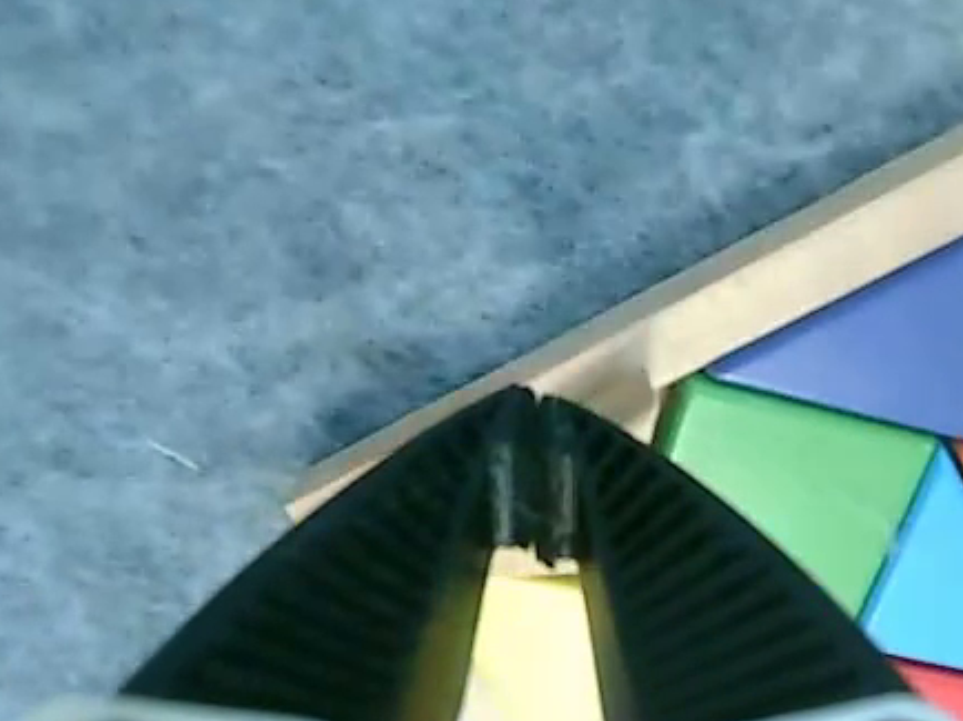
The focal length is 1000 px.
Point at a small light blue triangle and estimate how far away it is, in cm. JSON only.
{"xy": [946, 606], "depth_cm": 14.4}
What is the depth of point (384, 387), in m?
0.143
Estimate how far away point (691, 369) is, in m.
0.132
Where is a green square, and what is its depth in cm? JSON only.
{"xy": [824, 480], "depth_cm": 13.7}
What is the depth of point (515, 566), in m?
0.143
